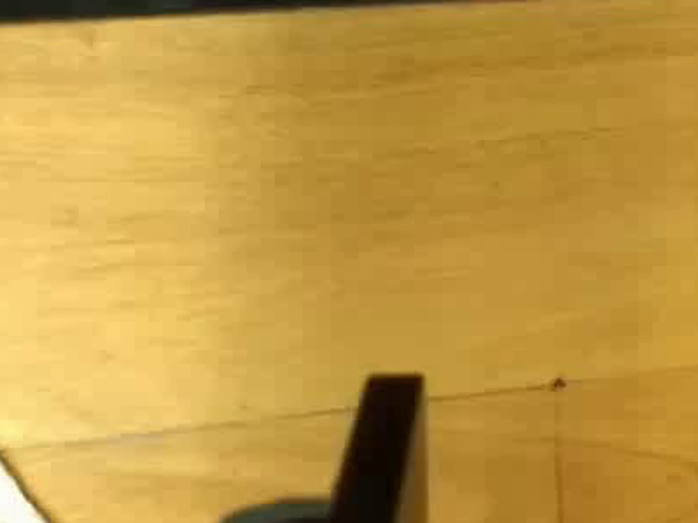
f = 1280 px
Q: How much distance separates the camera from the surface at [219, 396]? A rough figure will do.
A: Depth: 46 centimetres.
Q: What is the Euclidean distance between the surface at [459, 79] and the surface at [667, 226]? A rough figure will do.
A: roughly 10 centimetres
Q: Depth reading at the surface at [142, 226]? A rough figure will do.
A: I'd estimate 45 centimetres.
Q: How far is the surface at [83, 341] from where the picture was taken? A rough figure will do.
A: Its depth is about 45 centimetres.
